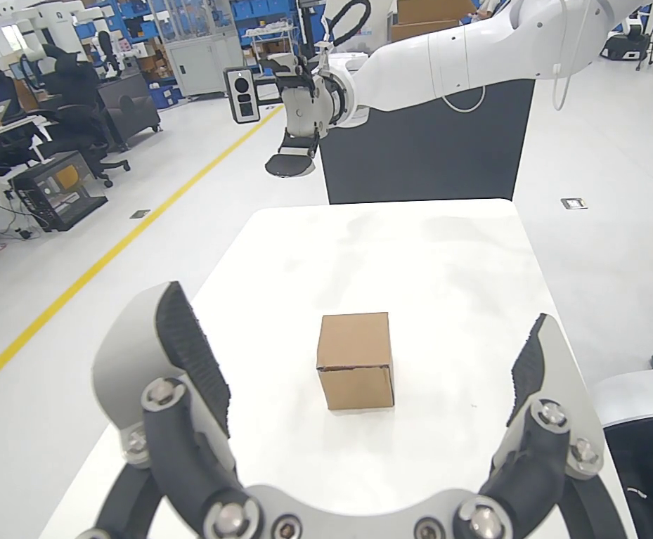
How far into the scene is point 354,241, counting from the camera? 67.6 centimetres
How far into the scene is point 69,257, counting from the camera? 228.7 centimetres
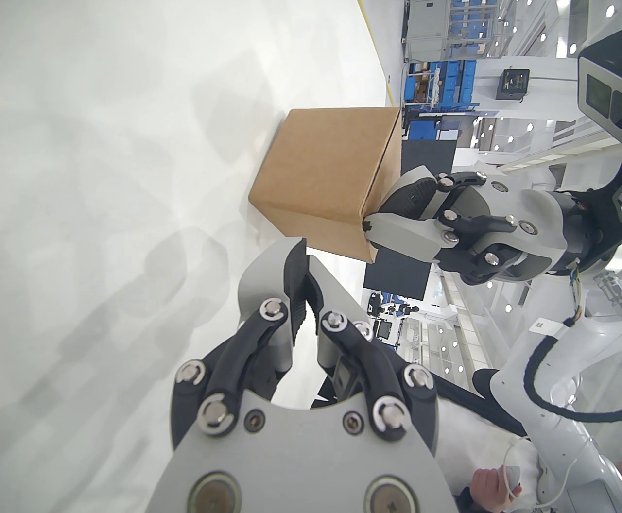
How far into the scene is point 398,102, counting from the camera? 518.4 centimetres
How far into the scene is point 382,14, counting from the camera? 279.6 centimetres
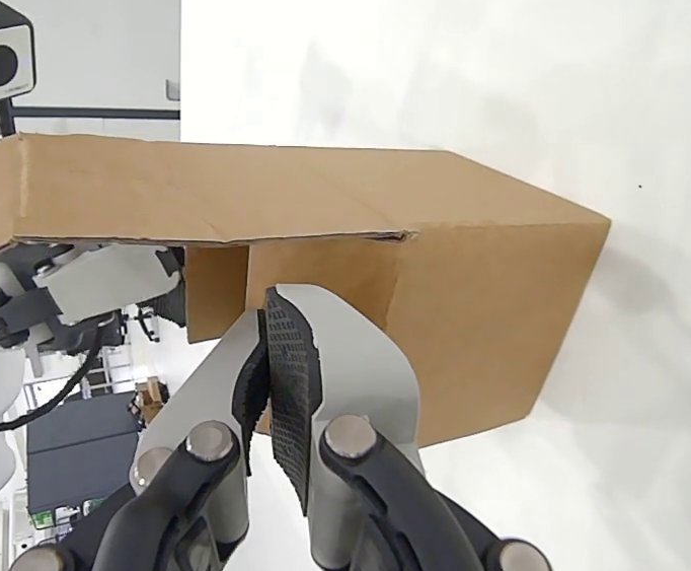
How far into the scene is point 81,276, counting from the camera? 16.5 centimetres
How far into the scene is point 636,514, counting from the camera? 15.1 centimetres
